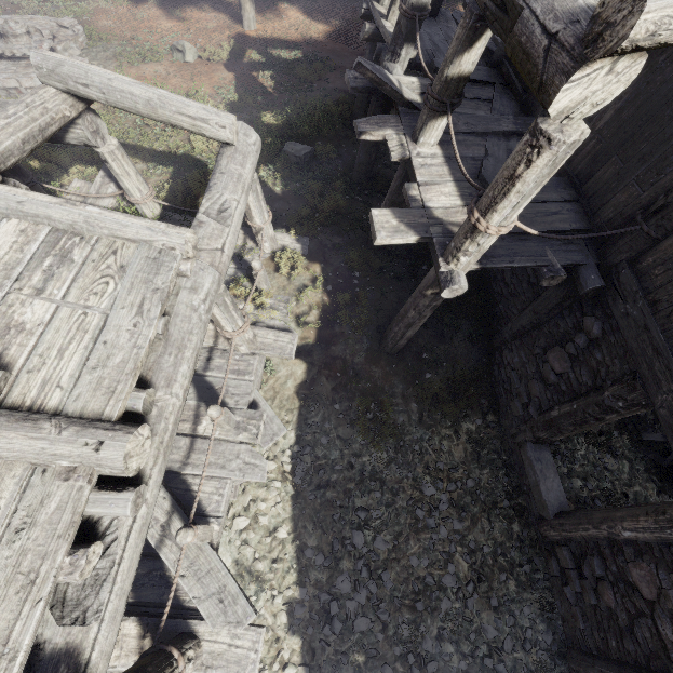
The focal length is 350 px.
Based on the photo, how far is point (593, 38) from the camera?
2.34 meters

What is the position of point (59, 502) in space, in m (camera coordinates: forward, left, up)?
(2.53, 2.04, -1.22)

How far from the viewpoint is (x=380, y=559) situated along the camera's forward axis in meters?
5.99

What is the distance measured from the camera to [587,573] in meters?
4.79

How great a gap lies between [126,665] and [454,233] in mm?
6527

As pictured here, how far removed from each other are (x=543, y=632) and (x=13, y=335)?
28.3 ft

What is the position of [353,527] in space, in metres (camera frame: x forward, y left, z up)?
(6.12, -0.31, -3.40)

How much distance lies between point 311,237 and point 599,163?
509cm

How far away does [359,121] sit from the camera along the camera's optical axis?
5531 millimetres

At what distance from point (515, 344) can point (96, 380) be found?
249 inches

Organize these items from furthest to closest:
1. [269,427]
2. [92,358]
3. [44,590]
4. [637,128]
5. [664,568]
1. [269,427]
2. [637,128]
3. [664,568]
4. [92,358]
5. [44,590]

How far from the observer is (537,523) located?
5.74 meters

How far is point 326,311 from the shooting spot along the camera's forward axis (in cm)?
690

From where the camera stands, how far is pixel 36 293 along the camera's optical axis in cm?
320

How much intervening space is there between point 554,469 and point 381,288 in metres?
4.45

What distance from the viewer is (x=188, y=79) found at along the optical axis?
1088cm

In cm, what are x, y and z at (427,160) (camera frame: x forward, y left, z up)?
(522, -136, 265)

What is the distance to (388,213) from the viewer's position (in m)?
4.69

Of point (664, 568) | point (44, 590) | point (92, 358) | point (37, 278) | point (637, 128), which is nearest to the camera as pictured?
point (44, 590)

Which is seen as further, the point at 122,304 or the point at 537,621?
the point at 537,621

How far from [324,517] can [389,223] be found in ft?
16.6

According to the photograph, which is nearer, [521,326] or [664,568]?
[664,568]

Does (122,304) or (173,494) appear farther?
(173,494)
